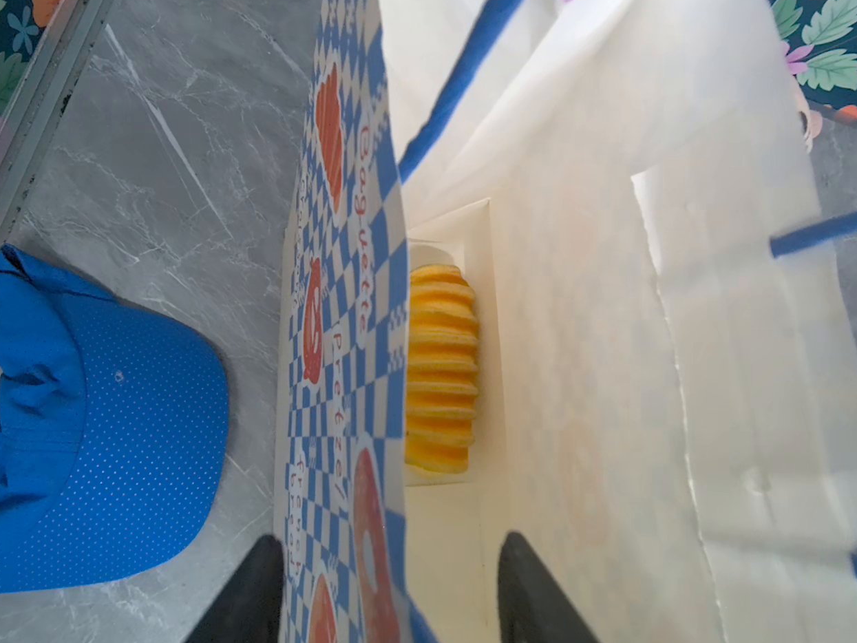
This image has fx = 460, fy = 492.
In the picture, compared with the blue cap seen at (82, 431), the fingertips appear lower.
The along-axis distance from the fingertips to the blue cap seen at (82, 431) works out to 15.6 cm.
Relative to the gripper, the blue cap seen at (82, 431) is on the left.
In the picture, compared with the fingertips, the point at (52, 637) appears lower.
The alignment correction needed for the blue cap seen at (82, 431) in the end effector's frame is 18.5 cm left and 10.4 cm down.
